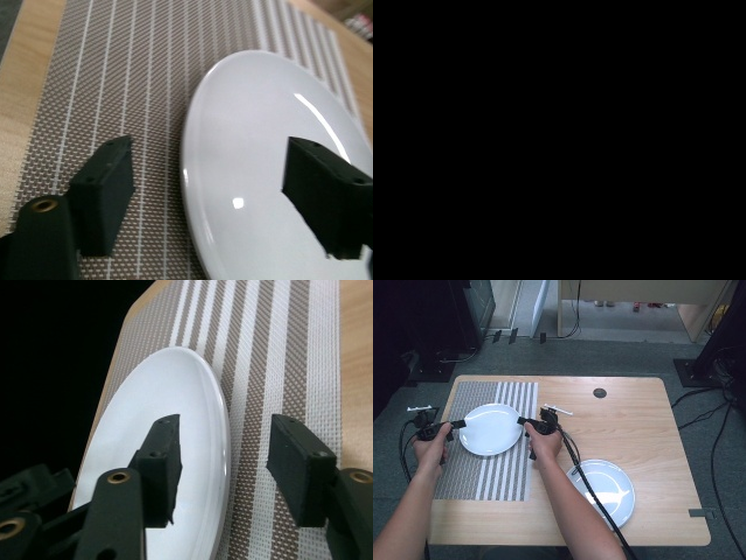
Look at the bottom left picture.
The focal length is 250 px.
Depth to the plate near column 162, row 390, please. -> 0.206 metres
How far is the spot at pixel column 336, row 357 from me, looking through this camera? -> 0.101 metres
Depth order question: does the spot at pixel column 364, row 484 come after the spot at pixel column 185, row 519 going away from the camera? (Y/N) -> N
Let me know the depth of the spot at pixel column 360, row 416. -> 0.087 metres
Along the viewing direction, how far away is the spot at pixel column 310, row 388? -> 0.107 metres
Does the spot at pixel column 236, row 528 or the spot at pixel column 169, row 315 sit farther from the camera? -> the spot at pixel column 169, row 315
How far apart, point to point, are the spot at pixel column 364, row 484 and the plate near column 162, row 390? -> 0.164 metres
